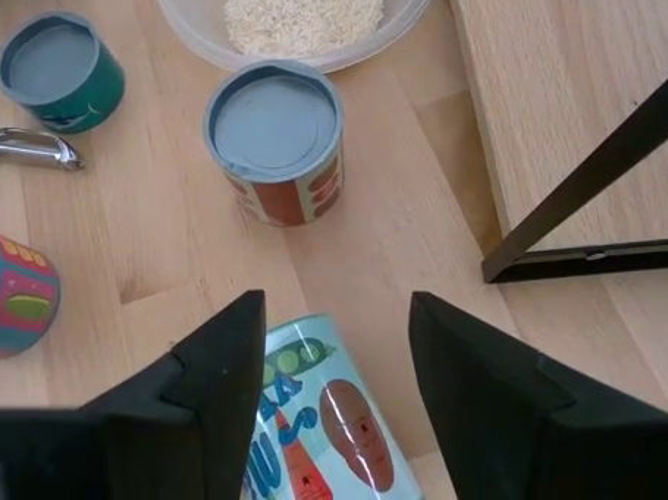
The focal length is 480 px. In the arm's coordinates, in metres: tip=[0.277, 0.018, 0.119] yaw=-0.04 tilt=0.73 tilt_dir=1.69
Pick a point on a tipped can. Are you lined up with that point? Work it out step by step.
Tipped can: pixel (319, 411)
Where the gripper would land if lowered vertically: (354, 359)
Error right in the picture ~ -0.012 m
Error up in the picture ~ -0.020 m
Picture right, in the arm's axes = (cos(yaw), sin(yaw)) = (cos(-0.04), sin(-0.04)) = (0.999, -0.040)
Picture up, in the arm's axes = (-sin(yaw), cos(yaw)) = (0.040, 0.999)
Move = error right * picture right + error up * picture up = -0.012 * (0.999, -0.040) + (-0.020) * (0.040, 0.999) = (-0.013, -0.019) m
New position = tip + move = (0.277, 0.018) + (-0.013, -0.019) = (0.264, -0.001) m
Length of the move = sqrt((-0.013)**2 + (-0.019)**2) = 0.023 m
Lined up (within 0.02 m)? 0.023 >= 0.02, so no
